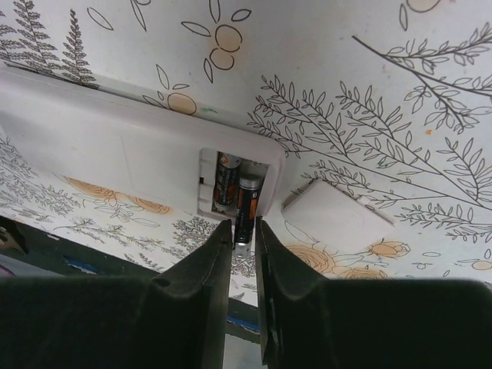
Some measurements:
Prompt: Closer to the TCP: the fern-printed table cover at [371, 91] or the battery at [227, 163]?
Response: That would be the battery.

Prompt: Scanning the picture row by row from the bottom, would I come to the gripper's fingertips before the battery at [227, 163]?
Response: Yes.

